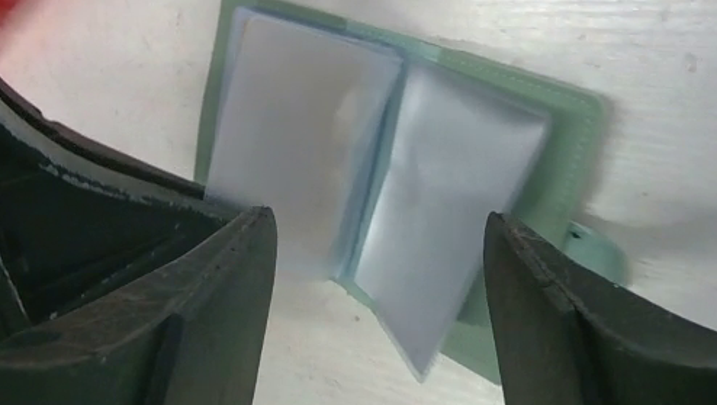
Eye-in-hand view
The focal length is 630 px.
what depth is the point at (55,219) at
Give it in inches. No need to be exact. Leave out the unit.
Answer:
7
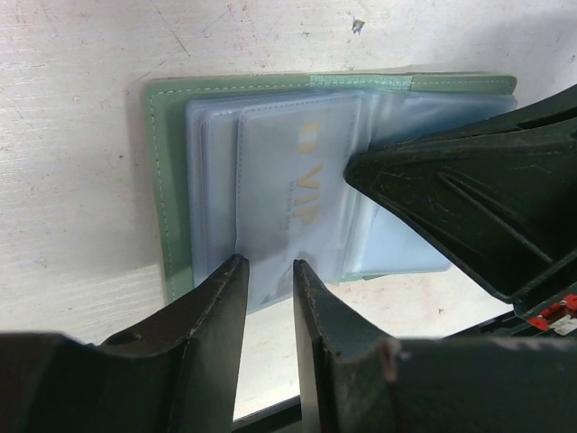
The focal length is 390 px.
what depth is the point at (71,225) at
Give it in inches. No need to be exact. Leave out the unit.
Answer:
5
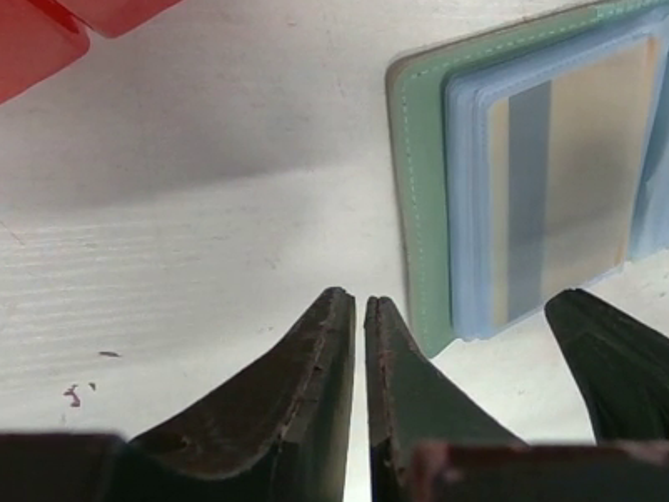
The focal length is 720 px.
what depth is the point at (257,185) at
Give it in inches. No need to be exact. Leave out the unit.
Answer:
7
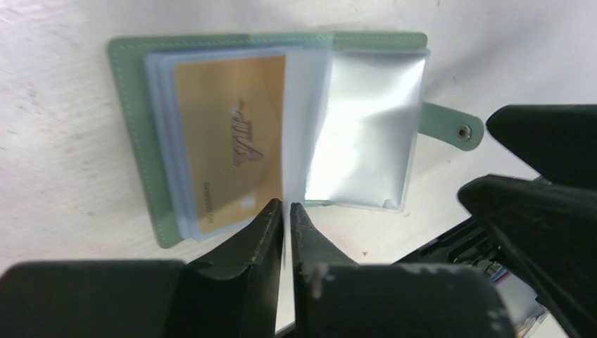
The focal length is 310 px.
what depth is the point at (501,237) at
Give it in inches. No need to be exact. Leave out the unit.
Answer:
4
